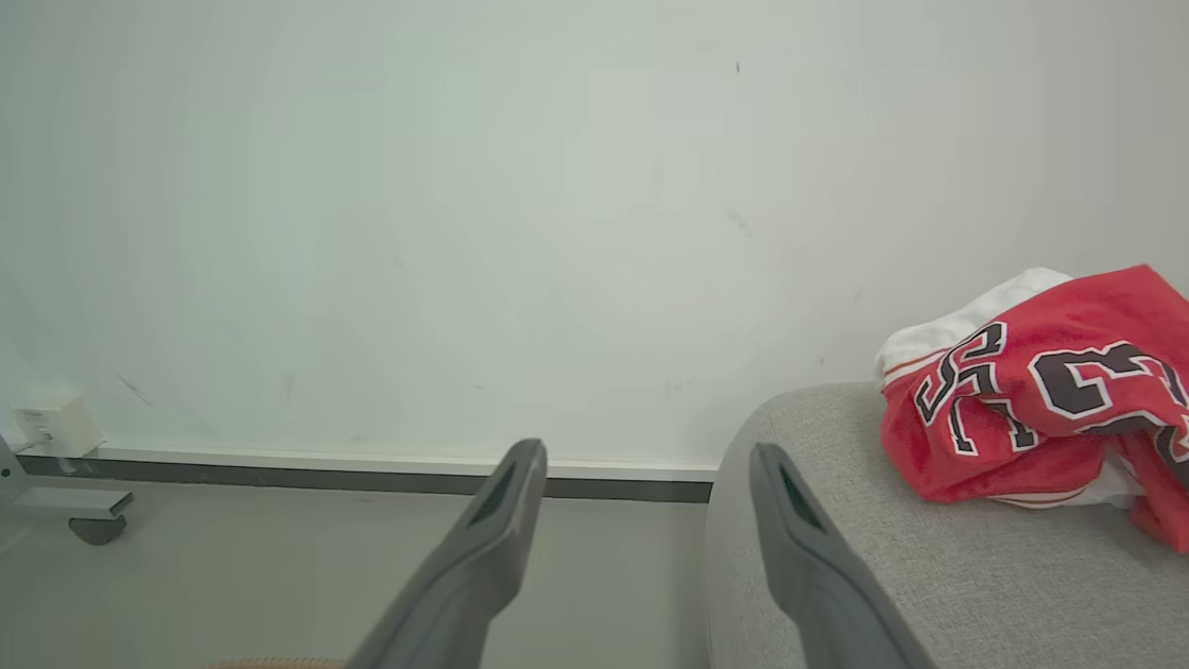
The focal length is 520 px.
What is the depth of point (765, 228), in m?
0.62
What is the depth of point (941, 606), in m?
0.25
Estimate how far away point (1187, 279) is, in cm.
64.0
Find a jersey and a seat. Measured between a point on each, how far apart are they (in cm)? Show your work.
Jersey: at (1101, 414), depth ≈ 24.3 cm
Seat: at (985, 617), depth ≈ 24.3 cm
Offset in the image plane ≈ 11.2 cm
Depth offset = 24.3 − 24.3 = 0.0 cm
Distance = √(offset in the image plane² + depth offset²) = √(11.2² + 0.0²) = 11.2 cm
